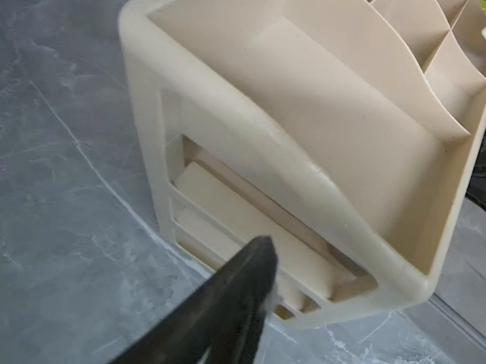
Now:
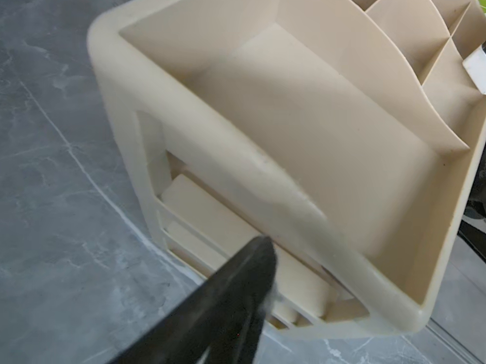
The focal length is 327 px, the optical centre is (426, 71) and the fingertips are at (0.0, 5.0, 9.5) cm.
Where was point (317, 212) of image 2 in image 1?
[330, 183]
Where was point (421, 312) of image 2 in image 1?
[427, 283]
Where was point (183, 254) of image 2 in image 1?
[191, 246]
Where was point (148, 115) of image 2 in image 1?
[172, 93]
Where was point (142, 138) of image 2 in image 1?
[163, 119]
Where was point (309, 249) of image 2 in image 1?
[320, 226]
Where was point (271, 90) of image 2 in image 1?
[281, 79]
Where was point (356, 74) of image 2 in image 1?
[360, 65]
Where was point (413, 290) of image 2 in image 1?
[419, 262]
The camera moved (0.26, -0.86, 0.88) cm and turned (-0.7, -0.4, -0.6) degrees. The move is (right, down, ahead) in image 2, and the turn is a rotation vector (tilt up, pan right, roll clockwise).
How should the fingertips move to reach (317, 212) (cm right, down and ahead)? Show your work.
Same point in image 1: (330, 183)
Lens distortion: small
Corrected for the turn = (330, 183) rotated by (0.7, 0.4, 0.6) degrees = (332, 177)
Disparity in y = 177 - 212 = -35 px
Pixels from centre = 177 - 71 = 106 px
Depth = (focal length × move down - pixels from centre × move ahead) / disparity = (327 × (-0.86) - 106 × 0.88) / (-35) = (-281.22 - 93.28) / (-35) = -374.5 / (-35) = 10.7 cm
Right of the camera ≈ -3.6 cm
Down from the camera ≈ 4.3 cm
From the fingertips = (right, down, depth) - fingertips = (-3.6, 4.3, 10.7) - (0.0, 5.0, 9.5) = (-3.6, -0.7, 1.2) cm
Would closing now pinch that exact spot? maybe
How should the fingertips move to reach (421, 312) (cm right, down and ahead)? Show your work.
Same point in image 1: (427, 283)
Lens distortion: small
Corrected for the turn = (427, 283) rotated by (0.7, 0.4, 0.6) degrees = (427, 277)
Disparity in y = 277 - 312 = -35 px
Pixels from centre = 277 - 71 = 206 px
Depth = (focal length × move down - pixels from centre × move ahead) / disparity = (327 × (-0.86) - 206 × 0.88) / (-35) = (-281.22 - 181.28) / (-35) = -462.5 / (-35) = 13.2 cm
Right of the camera ≈ -0.2 cm
Down from the camera ≈ 9.1 cm
From the fingertips = (right, down, depth) - fingertips = (-0.2, 9.1, 13.2) - (0.0, 5.0, 9.5) = (-0.2, 4.1, 3.7) cm
Would closing now pinch that exact spot? no
